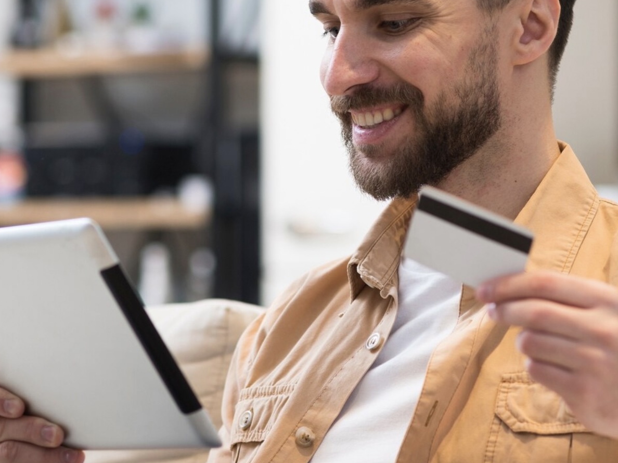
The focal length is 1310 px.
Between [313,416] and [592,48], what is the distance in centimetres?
248

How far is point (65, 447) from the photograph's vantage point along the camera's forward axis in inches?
46.8

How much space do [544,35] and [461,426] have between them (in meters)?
0.46

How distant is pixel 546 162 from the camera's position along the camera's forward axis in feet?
4.64

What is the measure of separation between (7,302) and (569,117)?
2614mm

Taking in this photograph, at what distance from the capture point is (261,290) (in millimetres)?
4113

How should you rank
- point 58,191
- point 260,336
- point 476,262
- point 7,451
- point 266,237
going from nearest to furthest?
point 476,262
point 7,451
point 260,336
point 266,237
point 58,191

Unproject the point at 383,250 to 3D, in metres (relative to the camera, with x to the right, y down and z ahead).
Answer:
(0.08, 0.02, 1.42)

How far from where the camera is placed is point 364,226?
3471mm

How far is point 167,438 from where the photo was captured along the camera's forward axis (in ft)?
3.52

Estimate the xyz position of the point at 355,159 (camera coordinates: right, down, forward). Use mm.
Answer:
(51, -78, 1420)

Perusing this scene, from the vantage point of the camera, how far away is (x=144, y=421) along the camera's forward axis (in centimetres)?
107

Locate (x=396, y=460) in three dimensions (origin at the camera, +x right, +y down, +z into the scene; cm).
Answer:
(8, 21, 122)

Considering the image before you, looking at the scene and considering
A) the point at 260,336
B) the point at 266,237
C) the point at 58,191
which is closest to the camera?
the point at 260,336

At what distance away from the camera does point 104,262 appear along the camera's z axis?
40.1 inches

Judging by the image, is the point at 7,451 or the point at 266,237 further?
the point at 266,237

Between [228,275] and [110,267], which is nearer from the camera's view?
[110,267]

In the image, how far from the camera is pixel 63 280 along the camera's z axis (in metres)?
1.04

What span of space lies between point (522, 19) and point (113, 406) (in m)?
0.63

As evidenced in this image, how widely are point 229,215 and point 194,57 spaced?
0.60m

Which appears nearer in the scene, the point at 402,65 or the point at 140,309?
the point at 140,309

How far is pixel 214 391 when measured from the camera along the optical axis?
5.46 feet

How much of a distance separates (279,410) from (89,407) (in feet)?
1.02
